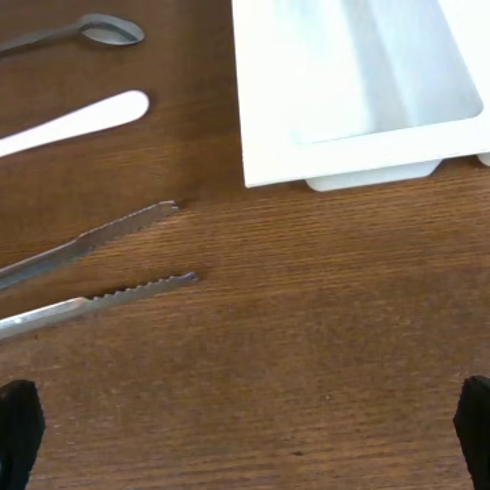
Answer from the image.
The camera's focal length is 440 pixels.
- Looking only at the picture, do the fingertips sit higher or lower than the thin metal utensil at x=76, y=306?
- Lower.
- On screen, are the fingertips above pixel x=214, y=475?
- Yes.
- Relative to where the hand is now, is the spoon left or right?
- Left.
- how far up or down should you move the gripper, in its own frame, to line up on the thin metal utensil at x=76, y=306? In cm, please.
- 4.2 cm down.
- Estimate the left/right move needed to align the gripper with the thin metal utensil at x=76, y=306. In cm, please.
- 8.0 cm left.
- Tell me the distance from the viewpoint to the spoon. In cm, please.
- Roughly 28.8 cm.
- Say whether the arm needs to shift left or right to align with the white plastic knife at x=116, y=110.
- Left.
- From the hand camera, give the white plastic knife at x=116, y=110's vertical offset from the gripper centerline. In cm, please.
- 3.0 cm up.
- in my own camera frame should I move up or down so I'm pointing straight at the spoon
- Up.
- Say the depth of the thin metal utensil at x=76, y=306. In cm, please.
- Roughly 20.3 cm.
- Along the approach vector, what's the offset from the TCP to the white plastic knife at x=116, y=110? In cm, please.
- Roughly 19.3 cm.
